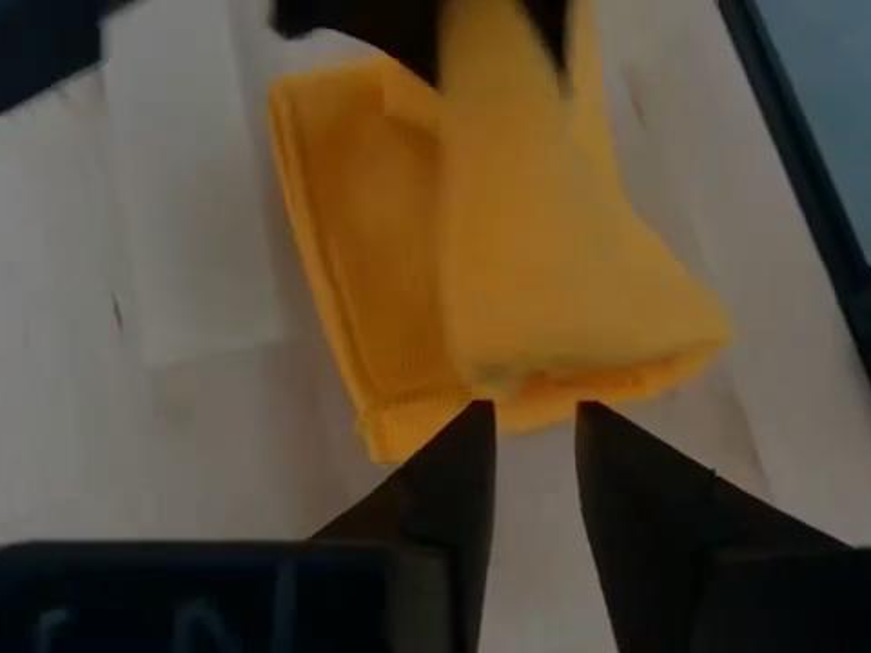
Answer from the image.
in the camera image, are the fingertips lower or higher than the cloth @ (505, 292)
lower

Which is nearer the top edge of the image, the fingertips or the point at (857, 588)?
the fingertips

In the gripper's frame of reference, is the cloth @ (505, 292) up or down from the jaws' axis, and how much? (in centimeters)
up 2.0

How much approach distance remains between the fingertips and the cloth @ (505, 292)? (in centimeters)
2.5

